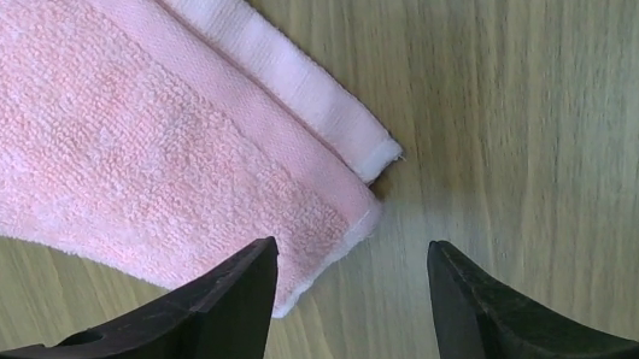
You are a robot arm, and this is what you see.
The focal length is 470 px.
What's the approach distance from the fingertips to the pink towel seen at [151, 142]? Round it.
I'd say 0.03 m.

In this picture, the pink towel seen at [151, 142] is left of the gripper or right?
Left, that's it.

